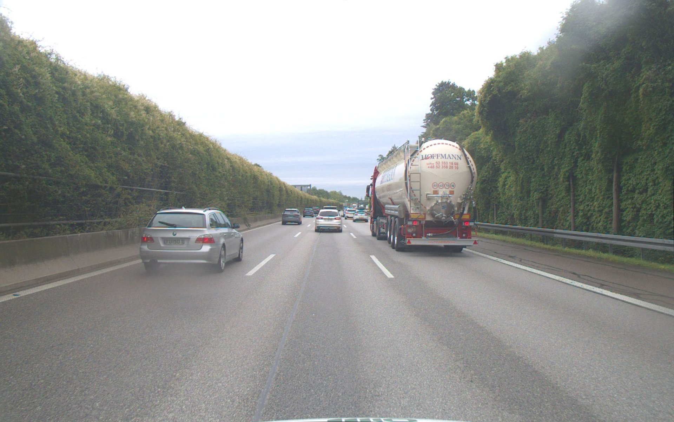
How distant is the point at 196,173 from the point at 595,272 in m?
18.8

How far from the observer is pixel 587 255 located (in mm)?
19715

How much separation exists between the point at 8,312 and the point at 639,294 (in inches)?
425

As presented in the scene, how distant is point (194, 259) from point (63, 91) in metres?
5.29

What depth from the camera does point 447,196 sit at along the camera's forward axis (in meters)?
17.7

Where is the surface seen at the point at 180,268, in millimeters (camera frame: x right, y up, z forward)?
(-3185, -1140, 11170)

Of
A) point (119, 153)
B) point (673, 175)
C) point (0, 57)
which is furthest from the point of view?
point (673, 175)

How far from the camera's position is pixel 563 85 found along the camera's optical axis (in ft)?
79.7

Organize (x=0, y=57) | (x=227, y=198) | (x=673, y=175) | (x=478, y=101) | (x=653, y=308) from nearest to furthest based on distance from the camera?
(x=653, y=308) < (x=0, y=57) < (x=673, y=175) < (x=478, y=101) < (x=227, y=198)

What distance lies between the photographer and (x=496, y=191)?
3799cm

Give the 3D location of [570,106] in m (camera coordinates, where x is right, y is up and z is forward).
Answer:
(10.10, 4.28, 25.10)

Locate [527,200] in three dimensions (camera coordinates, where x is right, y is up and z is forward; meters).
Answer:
(10.70, 0.37, 32.87)

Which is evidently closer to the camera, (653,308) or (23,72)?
(653,308)

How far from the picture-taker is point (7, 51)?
11.4 metres

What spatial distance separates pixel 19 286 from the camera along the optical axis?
1039 cm

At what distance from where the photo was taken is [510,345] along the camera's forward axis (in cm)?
655

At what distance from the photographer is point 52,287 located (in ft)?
35.4

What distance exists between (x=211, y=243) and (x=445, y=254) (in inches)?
394

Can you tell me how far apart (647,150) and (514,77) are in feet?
29.6

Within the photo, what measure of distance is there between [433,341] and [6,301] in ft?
22.5

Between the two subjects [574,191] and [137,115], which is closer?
[137,115]

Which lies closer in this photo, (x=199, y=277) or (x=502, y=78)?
(x=199, y=277)

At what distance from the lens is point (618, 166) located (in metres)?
22.1
